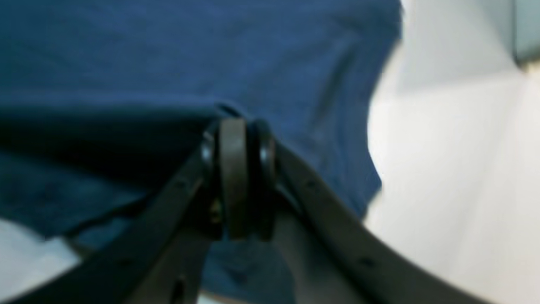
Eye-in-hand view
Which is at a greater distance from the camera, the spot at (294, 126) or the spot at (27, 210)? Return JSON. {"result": "spot at (294, 126)"}
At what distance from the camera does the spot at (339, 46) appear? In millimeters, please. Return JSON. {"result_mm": 225}
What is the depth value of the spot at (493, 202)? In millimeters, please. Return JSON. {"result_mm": 271}
